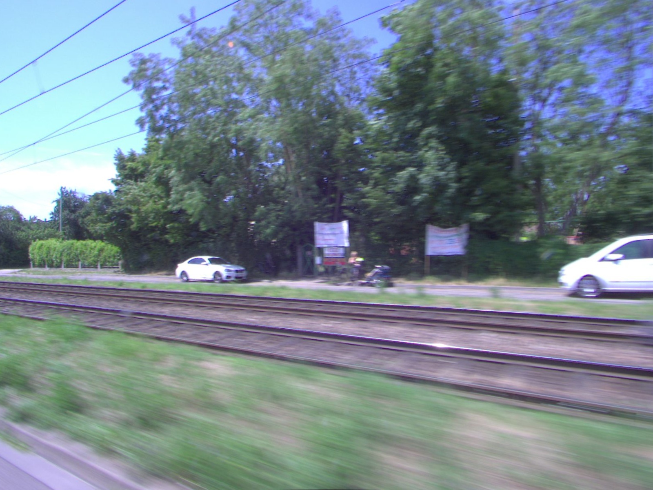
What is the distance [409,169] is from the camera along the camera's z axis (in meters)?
17.1

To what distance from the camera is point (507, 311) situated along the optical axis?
935 cm

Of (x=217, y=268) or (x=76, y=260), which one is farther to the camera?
(x=76, y=260)

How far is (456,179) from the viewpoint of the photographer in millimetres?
16782

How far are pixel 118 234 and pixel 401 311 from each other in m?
29.2

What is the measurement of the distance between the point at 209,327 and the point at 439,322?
4.70 metres

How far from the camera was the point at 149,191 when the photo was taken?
92.8 feet

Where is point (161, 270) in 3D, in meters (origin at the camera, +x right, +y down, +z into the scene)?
(-12.20, 1.82, 29.71)

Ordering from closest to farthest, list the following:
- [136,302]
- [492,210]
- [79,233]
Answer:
[136,302] < [492,210] < [79,233]

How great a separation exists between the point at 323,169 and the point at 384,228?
8126 millimetres

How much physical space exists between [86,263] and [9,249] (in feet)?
74.2

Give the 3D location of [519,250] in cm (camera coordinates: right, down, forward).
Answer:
(810, 24, 1676)

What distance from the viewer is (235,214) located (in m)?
24.8

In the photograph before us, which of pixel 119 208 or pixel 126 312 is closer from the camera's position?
pixel 126 312

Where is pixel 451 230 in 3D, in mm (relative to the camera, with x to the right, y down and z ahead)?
(5761, -614, 18442)

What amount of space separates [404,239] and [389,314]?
10.4m

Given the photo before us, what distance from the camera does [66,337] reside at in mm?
5474

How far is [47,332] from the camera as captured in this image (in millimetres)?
5663

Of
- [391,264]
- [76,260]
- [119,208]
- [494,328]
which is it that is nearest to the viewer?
[494,328]

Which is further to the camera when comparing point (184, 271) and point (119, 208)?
point (119, 208)

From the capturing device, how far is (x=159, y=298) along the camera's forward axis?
12504 millimetres

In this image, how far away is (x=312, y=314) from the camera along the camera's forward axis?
30.9 feet

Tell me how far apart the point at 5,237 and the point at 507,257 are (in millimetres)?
58224
